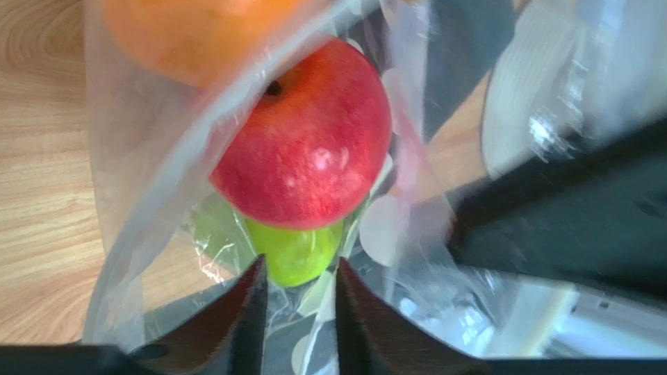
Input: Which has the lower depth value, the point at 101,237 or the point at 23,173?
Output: The point at 23,173 is the nearer one.
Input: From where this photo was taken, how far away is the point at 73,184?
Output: Roughly 22.8 cm from the viewpoint.
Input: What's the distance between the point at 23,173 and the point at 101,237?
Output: Approximately 5.7 cm.
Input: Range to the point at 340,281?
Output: Looks like 12.1 cm.
